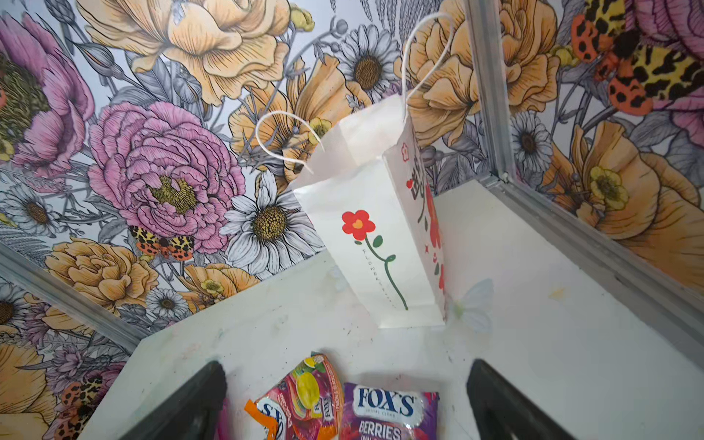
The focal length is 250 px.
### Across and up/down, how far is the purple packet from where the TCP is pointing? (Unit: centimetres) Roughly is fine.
4 to the right, then 21 down

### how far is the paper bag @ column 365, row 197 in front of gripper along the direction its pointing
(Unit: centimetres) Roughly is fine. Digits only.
19

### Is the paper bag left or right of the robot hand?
right

